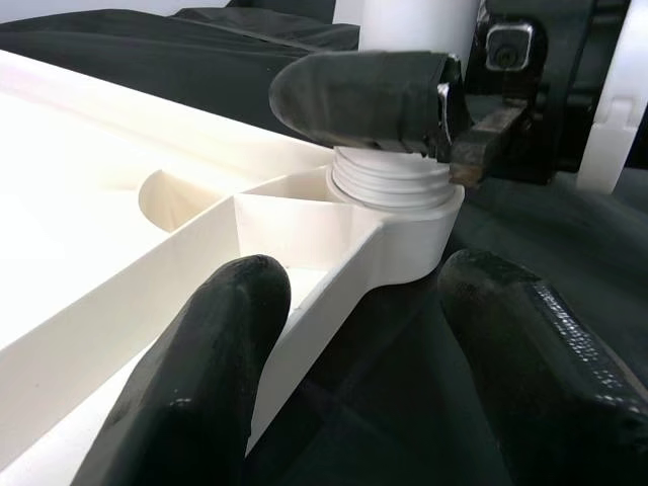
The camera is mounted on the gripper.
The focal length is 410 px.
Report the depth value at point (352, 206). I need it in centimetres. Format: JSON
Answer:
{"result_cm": 15.4}
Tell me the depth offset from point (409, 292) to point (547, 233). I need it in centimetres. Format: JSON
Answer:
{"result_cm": 4.0}
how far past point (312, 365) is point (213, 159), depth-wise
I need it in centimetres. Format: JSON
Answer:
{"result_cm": 6.7}
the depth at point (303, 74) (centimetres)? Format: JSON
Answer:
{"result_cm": 12.4}
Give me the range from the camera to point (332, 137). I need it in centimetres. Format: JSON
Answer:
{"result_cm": 13.1}
